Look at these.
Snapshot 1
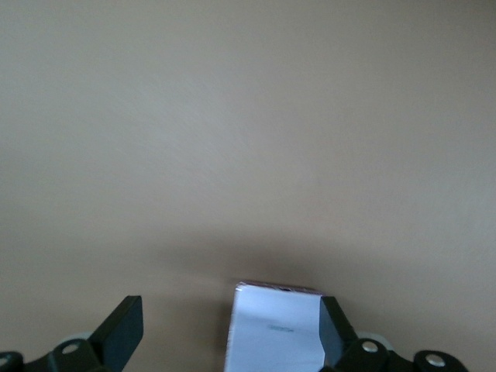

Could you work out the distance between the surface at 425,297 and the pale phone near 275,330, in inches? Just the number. 5.1
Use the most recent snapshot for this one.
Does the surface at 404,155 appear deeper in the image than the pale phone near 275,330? Yes
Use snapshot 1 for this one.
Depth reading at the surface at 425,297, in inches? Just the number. 9.4
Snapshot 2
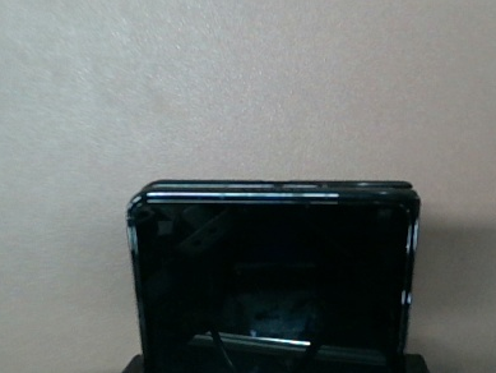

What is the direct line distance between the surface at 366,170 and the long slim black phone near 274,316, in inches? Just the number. 2.5
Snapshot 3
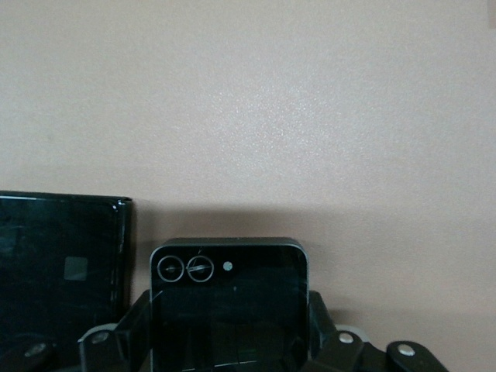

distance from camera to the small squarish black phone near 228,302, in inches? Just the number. 5.1
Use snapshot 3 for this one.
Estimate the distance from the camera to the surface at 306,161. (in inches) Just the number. 5.8
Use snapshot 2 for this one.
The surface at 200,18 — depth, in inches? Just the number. 6.4
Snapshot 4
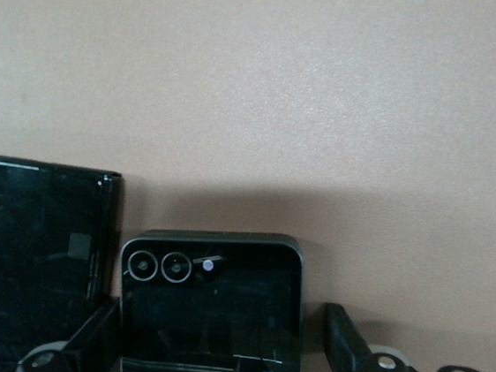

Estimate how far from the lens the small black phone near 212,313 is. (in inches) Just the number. 5.1
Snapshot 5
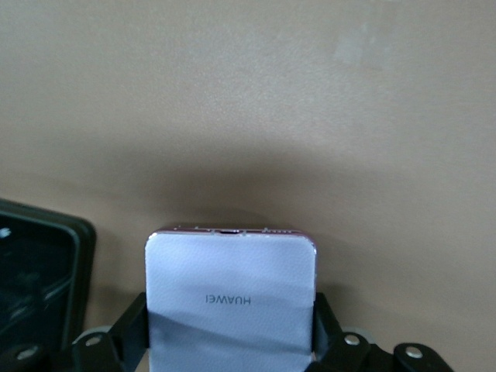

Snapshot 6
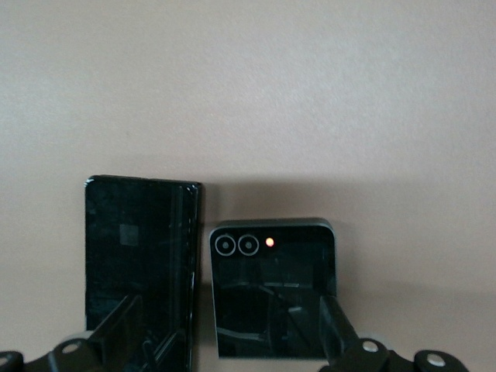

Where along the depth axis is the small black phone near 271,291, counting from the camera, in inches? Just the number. 6.6
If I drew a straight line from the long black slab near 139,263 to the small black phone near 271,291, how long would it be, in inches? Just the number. 3.2
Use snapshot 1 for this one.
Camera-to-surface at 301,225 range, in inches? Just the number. 9.3
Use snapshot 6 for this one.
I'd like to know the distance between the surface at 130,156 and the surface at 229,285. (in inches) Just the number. 3.9
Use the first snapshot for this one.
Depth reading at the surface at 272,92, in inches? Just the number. 9.2
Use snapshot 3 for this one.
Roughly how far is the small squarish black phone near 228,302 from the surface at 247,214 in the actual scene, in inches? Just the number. 1.6
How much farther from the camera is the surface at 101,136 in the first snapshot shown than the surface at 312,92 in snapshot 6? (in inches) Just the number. 2.7
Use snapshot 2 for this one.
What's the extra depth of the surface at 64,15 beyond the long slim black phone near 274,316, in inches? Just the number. 1.4
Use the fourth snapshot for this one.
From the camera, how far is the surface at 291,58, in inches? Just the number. 5.3
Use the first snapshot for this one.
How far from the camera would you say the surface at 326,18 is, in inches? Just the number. 9.2
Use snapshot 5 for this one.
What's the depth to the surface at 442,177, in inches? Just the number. 5.7
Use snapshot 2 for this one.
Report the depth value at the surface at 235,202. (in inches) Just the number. 4.8
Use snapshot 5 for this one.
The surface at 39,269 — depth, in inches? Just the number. 5.8
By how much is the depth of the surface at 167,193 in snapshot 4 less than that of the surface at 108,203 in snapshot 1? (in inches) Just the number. 3.6
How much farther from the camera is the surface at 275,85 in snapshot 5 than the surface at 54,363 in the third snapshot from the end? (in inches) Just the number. 1.4
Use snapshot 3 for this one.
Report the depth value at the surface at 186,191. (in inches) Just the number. 5.8
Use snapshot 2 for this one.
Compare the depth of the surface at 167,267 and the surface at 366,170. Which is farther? surface at 366,170
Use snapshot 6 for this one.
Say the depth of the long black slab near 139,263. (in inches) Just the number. 7.1
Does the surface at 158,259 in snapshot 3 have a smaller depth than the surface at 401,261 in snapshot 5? Yes
